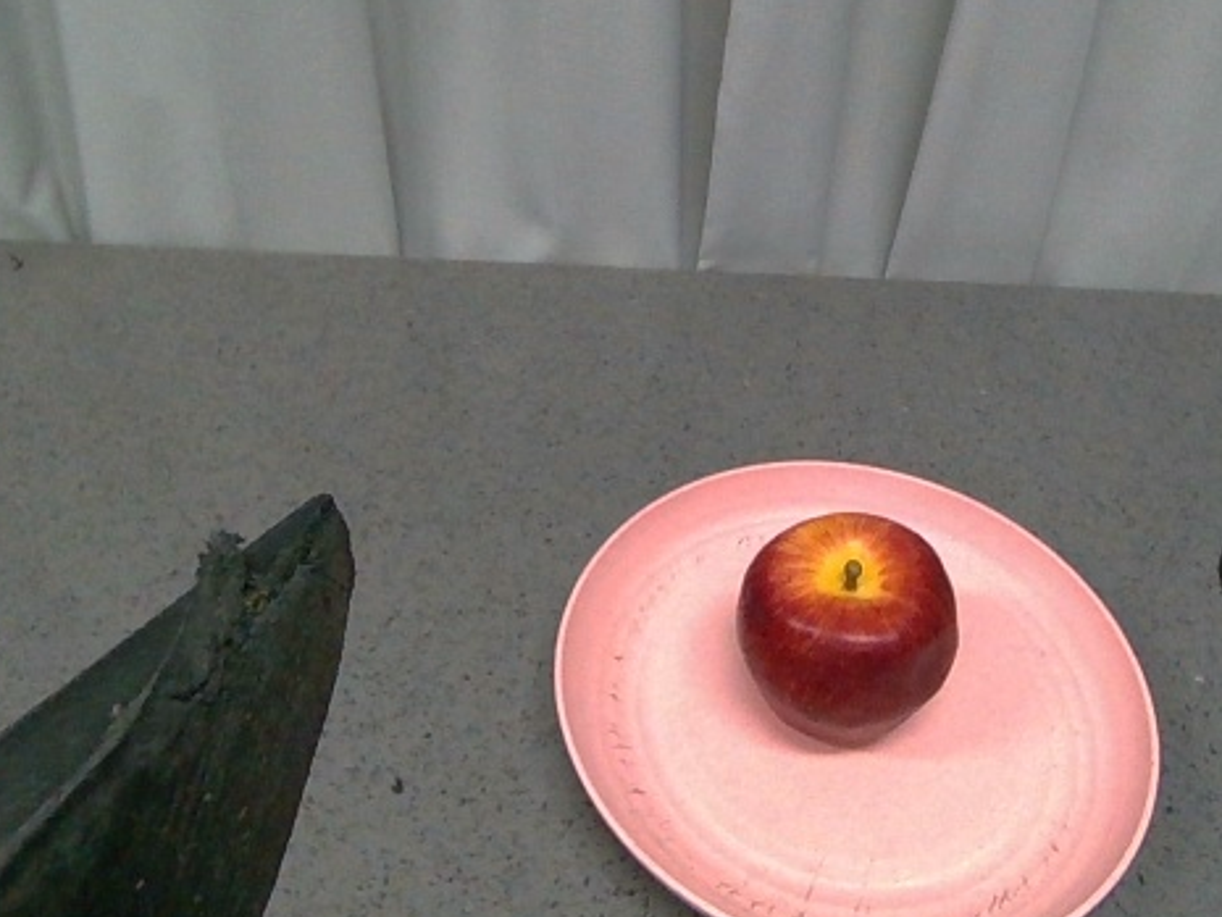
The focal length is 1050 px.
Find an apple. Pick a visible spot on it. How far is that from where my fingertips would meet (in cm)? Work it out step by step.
Where the fingertips would meet: at (785, 528), depth ≈ 10.2 cm
Apple: at (847, 626), depth ≈ 36.0 cm
Ahead = object depth - fingertip depth = 36.0 - 10.2 = 25.8 cm
Right of the fingertips ≈ 4.8 cm
Down from the fingertips ≈ 8.1 cm
Total distance = sqrt(ahead^2 + right^2 + down^2) = sqrt(25.8^2 + 4.8^2 + 8.1^2) = 27.5 cm
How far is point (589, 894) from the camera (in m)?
0.348
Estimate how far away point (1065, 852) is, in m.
0.359
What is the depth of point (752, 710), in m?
0.406
